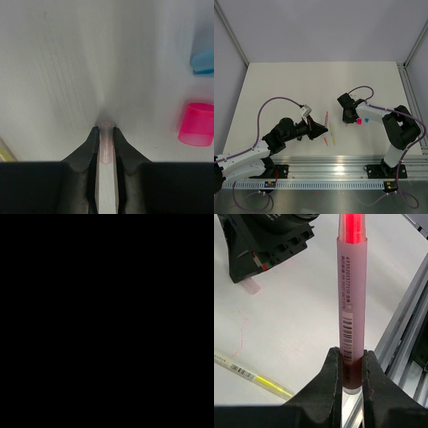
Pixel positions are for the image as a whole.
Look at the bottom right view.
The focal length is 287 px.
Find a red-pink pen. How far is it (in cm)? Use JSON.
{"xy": [350, 274], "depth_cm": 10.5}
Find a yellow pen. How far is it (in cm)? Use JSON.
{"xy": [228, 363], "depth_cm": 28.3}
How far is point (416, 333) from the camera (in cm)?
46.7
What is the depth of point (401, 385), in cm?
40.5
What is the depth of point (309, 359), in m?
0.342
